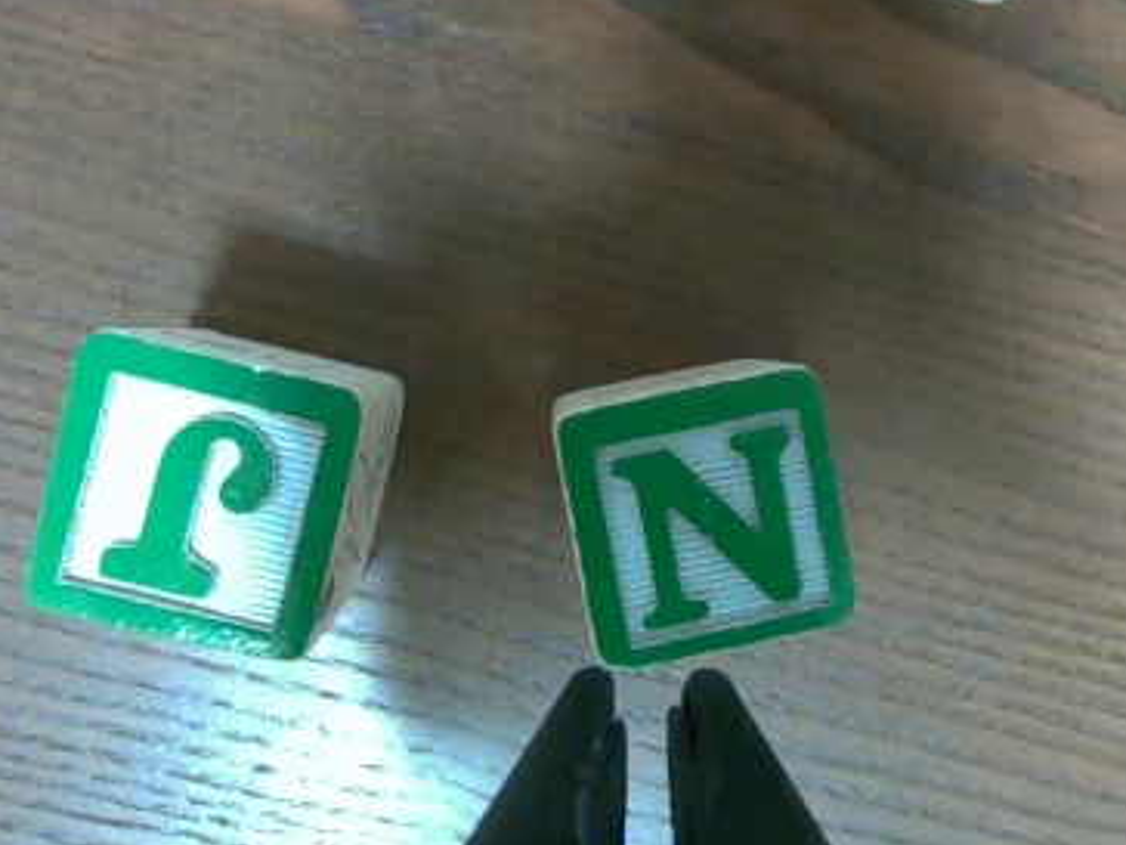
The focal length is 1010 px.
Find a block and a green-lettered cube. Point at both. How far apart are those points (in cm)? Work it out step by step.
Block: pixel (230, 434), depth ≈ 10.4 cm
Green-lettered cube: pixel (688, 447), depth ≈ 10.7 cm
Gap across the image ≈ 4.8 cm
Depth gap = 10.7 - 10.4 = 0.3 cm
Straight-line distance = √(gap across the image² + depth gap²) = √(4.8² + 0.3²) = 4.8 cm
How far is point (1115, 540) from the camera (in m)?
0.145
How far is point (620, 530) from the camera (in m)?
0.107
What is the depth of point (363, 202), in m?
0.135
